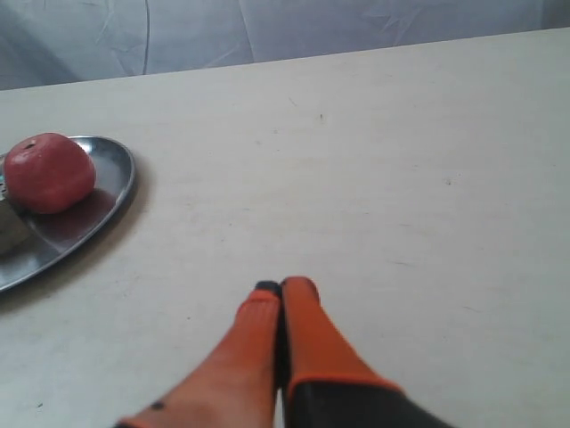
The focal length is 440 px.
<question>Depth-wise, which is further back, the spot at pixel (360, 160) or the spot at pixel (119, 63)?
[A] the spot at pixel (360, 160)
[B] the spot at pixel (119, 63)</question>
<answer>B</answer>
<question>is the spot at pixel (269, 34) closer than 64 inches to the camera
[A] No
[B] Yes</question>
<answer>B</answer>
<question>Does the camera see the spot at pixel (226, 212) from a shorter distance than the spot at pixel (515, 314)?
[A] No
[B] Yes</question>
<answer>A</answer>
<question>Depth reading at the spot at pixel (260, 222)?
[A] 15.8 inches
[B] 31.0 inches
[C] 60.7 inches</question>
<answer>A</answer>
